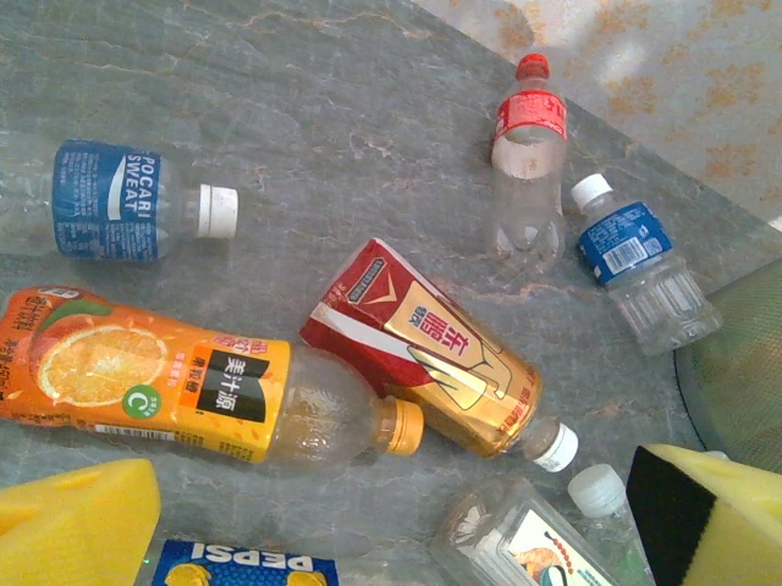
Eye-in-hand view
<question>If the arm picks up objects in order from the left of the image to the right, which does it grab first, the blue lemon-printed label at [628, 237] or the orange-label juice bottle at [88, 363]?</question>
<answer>the orange-label juice bottle</answer>
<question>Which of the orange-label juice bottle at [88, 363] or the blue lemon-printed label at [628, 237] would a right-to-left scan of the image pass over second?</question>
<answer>the orange-label juice bottle</answer>
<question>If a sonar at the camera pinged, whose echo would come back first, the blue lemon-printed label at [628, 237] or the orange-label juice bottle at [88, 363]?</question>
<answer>the orange-label juice bottle</answer>
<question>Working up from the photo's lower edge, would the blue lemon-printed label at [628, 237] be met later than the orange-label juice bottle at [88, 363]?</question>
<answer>yes</answer>
